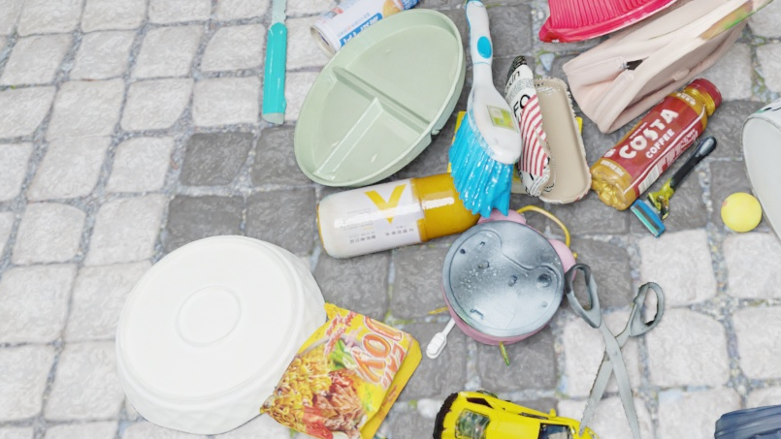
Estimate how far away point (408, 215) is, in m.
0.883
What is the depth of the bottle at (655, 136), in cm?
95.5
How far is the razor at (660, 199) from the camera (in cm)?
94.7
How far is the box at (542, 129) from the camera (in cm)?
92.7
